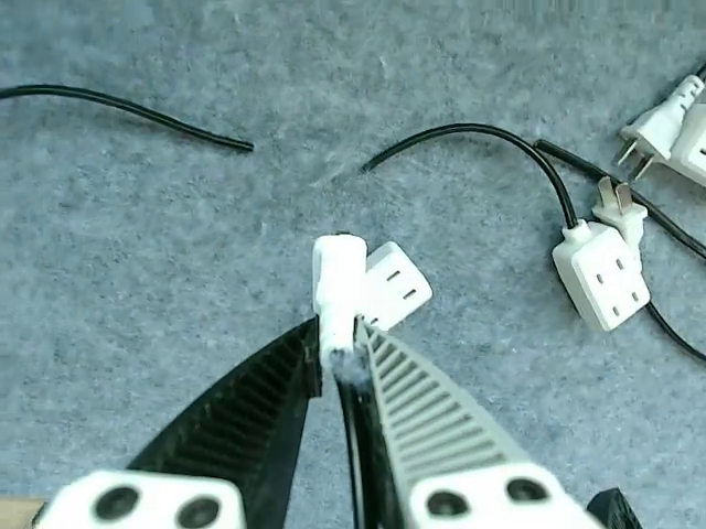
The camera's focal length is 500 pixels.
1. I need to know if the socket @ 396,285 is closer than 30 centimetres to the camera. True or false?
True
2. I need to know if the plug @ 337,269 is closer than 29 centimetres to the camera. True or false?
True
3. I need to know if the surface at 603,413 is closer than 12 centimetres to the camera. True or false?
False
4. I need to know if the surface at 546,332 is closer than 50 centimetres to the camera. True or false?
True
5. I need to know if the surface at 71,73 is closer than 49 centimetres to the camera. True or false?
True
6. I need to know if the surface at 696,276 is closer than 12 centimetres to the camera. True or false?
False
